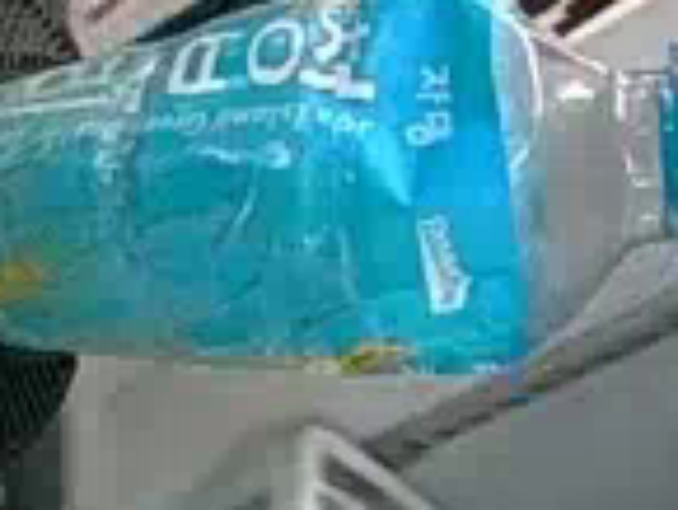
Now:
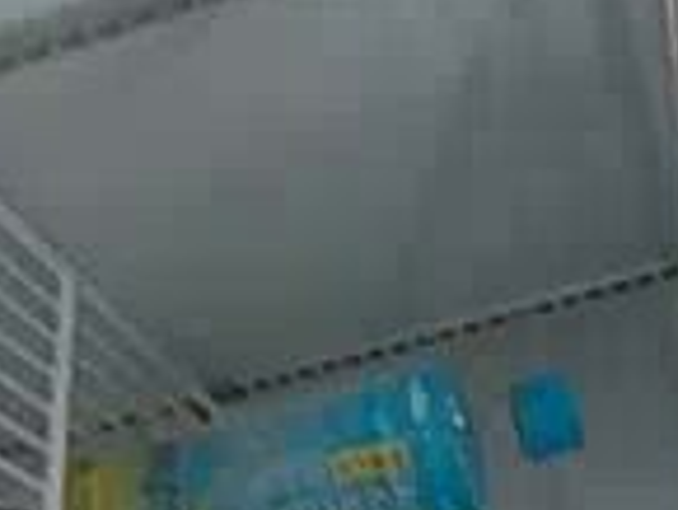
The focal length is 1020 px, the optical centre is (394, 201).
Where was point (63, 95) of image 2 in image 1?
[532, 435]
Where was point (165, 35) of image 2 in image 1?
[631, 366]
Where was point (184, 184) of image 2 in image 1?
[652, 495]
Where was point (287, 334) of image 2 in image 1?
out of view
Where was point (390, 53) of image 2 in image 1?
out of view
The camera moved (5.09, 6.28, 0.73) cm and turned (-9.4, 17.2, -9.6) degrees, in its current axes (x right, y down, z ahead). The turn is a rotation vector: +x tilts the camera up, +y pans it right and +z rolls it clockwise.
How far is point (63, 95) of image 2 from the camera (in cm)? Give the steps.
Same point in image 1: (532, 435)
Lens distortion: small
Corrected for the turn = (532, 435) rotated by (9.4, -17.2, 9.6) degrees = (198, 258)
Shift in y = 258 - 95 = 163 px
Pixels from centre = 258 - 201 = 57 px
Depth = (focal length · move down - pixels from centre · move ahead) / shift = (1020 · 6.28 - 57 · 0.73) / 163 = (6405.6 - 41.61) / 163 = 6363.99 / 163 = 39.0 cm
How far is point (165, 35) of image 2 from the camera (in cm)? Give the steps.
Same point in image 1: (631, 366)
Lens distortion: small
Corrected for the turn = (631, 366) rotated by (9.4, -17.2, 9.6) degrees = (304, 206)
Shift in y = 206 - 35 = 171 px
Pixels from centre = 206 - 201 = 5 px
Depth = (focal length · move down - pixels from centre · move ahead) / shift = (1020 · 6.28 - 5 · 0.73) / 171 = (6405.6 - 3.65) / 171 = 6401.95 / 171 = 37.4 cm
